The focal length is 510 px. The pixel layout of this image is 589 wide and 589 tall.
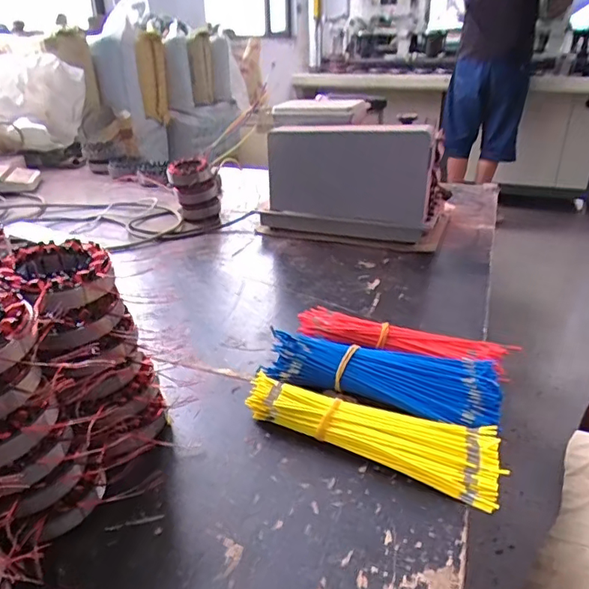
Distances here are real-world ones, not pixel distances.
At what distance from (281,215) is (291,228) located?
3.3 cm

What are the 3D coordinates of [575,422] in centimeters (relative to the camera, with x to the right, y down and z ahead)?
(73.1, 33.3, 131.6)

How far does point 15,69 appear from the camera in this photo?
149.8 centimetres

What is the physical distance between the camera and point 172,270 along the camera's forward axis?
850mm

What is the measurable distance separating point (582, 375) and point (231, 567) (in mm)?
1379

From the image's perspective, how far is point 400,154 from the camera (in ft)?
2.94

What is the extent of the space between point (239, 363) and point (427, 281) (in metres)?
0.35

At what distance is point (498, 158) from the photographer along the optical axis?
2.47 meters

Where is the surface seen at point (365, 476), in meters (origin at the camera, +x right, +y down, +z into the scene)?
(0.062, 0.159, 0.444)

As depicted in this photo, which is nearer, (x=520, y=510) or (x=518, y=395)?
(x=520, y=510)

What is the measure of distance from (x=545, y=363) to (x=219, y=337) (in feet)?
4.02

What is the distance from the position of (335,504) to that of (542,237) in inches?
86.68

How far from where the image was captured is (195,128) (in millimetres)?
2412

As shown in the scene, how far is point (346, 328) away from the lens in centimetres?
62.3

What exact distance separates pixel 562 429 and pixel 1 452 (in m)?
1.31

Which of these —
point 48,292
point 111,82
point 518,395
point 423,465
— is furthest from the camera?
point 111,82

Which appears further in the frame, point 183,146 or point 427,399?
point 183,146

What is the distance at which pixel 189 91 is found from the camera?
2.42m

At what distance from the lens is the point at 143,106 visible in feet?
6.63

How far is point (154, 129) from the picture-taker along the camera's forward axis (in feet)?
6.92

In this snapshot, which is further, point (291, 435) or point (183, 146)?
point (183, 146)

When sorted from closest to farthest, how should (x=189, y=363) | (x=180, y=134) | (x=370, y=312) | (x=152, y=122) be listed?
(x=189, y=363)
(x=370, y=312)
(x=152, y=122)
(x=180, y=134)

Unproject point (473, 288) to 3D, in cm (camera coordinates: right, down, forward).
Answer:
(27.3, -0.9, 77.1)
